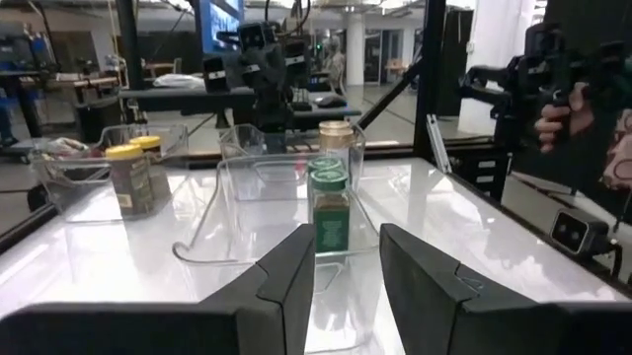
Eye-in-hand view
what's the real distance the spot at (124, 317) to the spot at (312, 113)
1090 mm.
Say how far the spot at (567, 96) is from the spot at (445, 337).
593 mm.
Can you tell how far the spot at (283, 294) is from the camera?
61 mm.
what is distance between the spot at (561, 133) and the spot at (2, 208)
3587 mm.
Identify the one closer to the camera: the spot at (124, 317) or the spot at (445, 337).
The spot at (124, 317).
